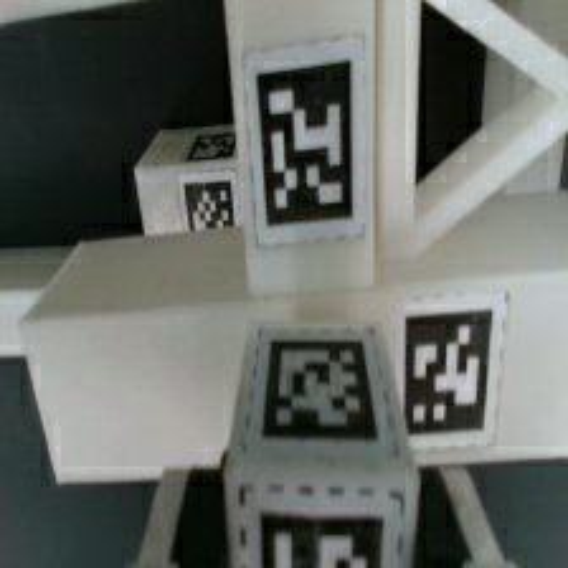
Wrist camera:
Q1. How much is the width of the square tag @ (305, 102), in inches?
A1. About 1.0 inches.

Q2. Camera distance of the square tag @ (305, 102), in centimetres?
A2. About 8.5 centimetres.

